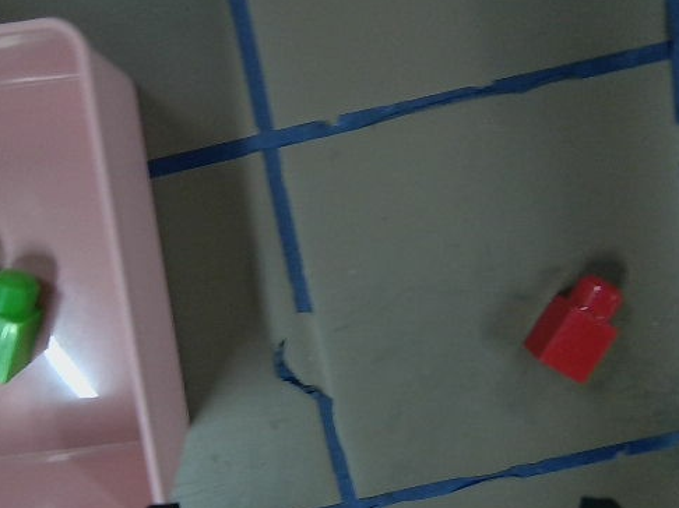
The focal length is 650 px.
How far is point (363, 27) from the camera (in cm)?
35.9
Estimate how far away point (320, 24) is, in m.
0.358
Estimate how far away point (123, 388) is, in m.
0.400
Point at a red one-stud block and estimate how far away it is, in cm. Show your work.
Position in the image: (572, 334)
Endpoints: (551, 366), (608, 282)
Span in the image = sqrt((608 - 551)**2 + (366 - 282)**2) = 102 px
True span ~ 5.8 cm
Depth = focal length * true span / span in the image = 650 * 5.8 / 102 = 37.0 cm
